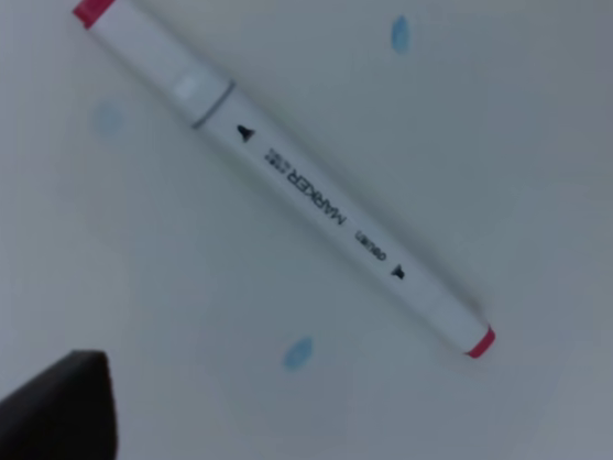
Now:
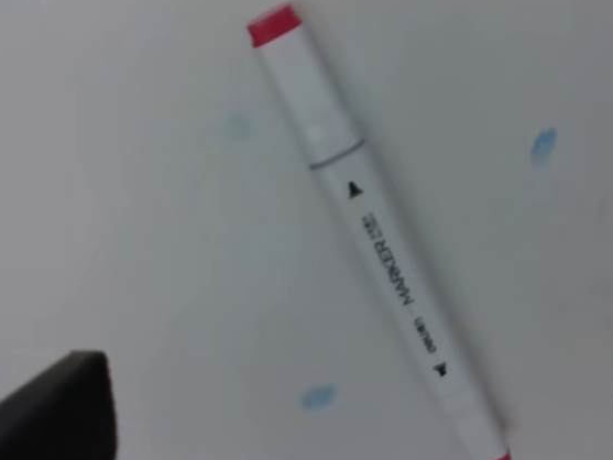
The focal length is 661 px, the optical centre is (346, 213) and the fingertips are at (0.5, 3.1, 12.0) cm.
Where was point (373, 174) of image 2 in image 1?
[257, 112]
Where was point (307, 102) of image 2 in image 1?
[162, 63]
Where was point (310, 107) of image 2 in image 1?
[168, 66]
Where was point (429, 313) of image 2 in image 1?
[366, 224]
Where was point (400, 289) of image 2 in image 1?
[329, 212]
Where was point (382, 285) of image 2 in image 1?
[310, 213]
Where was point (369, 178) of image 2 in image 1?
[254, 117]
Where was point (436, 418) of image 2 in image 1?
[413, 324]
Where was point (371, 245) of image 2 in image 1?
[284, 178]
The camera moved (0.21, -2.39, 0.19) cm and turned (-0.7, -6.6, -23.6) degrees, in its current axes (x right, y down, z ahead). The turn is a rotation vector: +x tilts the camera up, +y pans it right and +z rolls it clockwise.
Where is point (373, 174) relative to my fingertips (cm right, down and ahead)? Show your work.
Same point in image 1: (257, 112)
Lens distortion: small
Corrected for the turn = (257, 112) rotated by (0.7, 6.6, 23.6) degrees = (381, 93)
Parallax in y = 93 − 174 = -81 px
Pixels from centre = 93 − 213 = -120 px
Depth = (focal length × move down − pixels from centre × move ahead) / parallax = (661 × (-2.39) − (-120) × 0.19) / (-81) = (-1579.79 − (-22.8)) / (-81) = -1556.99 / (-81) = 19.2 cm
Right of the camera = (x − centre x) × depth / focal length = (373 − 346) × 19.2 / 661 = 0.8 cm
Down from the camera = (y − centre y) × depth / focal length = (174 − 213) × 19.2 / 661 = -1.1 cm
From the fingertips = (right, down, depth) − fingertips = (0.8, -1.1, 19.2) − (0.5, 3.1, 12.0) = (0.3, -4.2, 7.2) cm
Would the fingertips close on that exact spot? no
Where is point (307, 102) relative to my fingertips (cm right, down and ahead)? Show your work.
Same point in image 1: (162, 63)
Lens distortion: small
Corrected for the turn = (162, 63) rotated by (0.7, 6.6, 23.6) degrees = (314, 13)
Parallax in y = 13 − 102 = -89 px
Pixels from centre = 13 − 213 = -200 px
Depth = (focal length × move down − pixels from centre × move ahead) / parallax = (661 × (-2.39) − (-200) × 0.19) / (-89) = (-1579.79 − (-38)) / (-89) = -1541.79 / (-89) = 17.3 cm
Right of the camera = (x − centre x) × depth / focal length = (307 − 346) × 17.3 / 661 = -1.0 cm
Down from the camera = (y − centre y) × depth / focal length = (102 − 213) × 17.3 / 661 = -2.9 cm
From the fingertips = (right, down, depth) − fingertips = (-1.0, -2.9, 17.3) − (0.5, 3.1, 12.0) = (-1.5, -6.0, 5.3) cm
Would the fingertips close on that exact spot? no
